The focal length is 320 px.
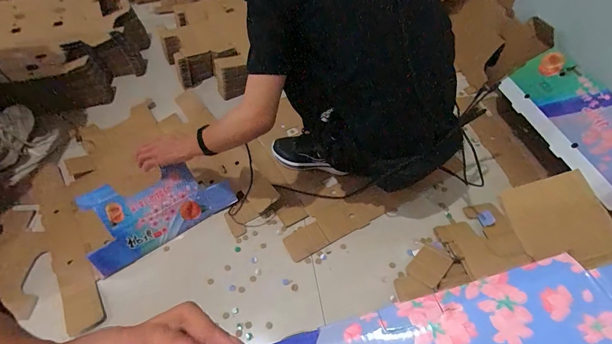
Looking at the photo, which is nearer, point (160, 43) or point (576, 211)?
point (576, 211)

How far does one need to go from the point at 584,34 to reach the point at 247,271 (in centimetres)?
120.1

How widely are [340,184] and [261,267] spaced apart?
34.6 cm

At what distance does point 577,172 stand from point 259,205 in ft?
2.445

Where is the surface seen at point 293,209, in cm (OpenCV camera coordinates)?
(-3.6, 10.9, 92.3)

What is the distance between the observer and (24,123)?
1089mm

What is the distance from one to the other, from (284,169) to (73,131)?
0.768 metres

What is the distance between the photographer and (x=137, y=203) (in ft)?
2.754

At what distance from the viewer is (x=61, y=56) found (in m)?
1.184

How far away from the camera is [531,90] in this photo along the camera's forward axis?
3.079ft

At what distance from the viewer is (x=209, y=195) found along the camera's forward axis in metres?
0.905

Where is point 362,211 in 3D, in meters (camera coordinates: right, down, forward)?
(0.163, 0.114, 0.926)

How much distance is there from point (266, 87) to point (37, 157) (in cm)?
94.2

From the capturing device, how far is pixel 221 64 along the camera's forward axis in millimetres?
1171

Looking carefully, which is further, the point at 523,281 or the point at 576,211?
the point at 576,211

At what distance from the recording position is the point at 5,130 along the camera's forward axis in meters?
1.063

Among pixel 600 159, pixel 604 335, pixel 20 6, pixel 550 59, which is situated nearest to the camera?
pixel 604 335

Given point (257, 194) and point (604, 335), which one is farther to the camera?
point (257, 194)

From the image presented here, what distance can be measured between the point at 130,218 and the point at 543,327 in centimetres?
88.6

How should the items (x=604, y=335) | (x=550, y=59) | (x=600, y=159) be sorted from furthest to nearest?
(x=550, y=59)
(x=600, y=159)
(x=604, y=335)

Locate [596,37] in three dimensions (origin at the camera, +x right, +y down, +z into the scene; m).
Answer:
(0.854, -0.395, 0.939)

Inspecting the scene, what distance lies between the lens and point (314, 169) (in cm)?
101.4

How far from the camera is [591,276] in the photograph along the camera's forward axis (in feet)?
0.608
